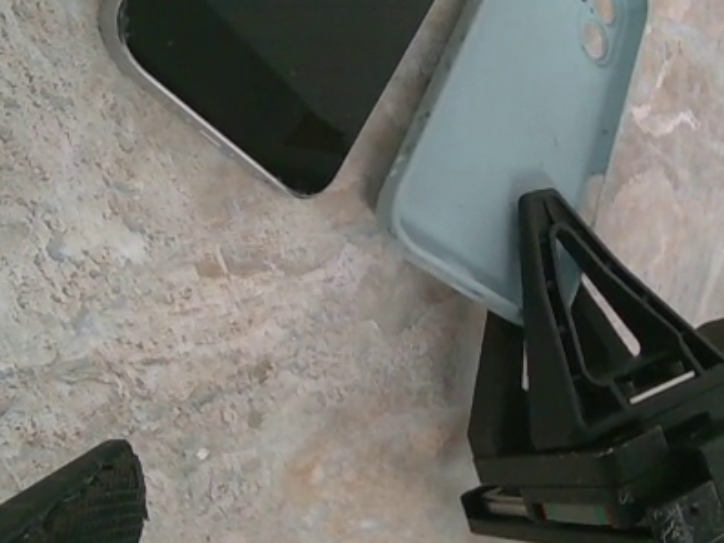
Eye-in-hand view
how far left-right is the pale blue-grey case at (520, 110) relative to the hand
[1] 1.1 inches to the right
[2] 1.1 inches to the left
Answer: [1] 1.1 inches to the right
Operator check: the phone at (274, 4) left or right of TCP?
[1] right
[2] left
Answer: [2] left
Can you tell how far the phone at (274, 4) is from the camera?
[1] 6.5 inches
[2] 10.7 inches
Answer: [1] 6.5 inches
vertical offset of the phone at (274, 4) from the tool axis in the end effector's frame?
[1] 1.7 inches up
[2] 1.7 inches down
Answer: [1] 1.7 inches up
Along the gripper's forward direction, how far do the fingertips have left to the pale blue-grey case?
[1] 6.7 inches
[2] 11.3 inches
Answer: [1] 6.7 inches
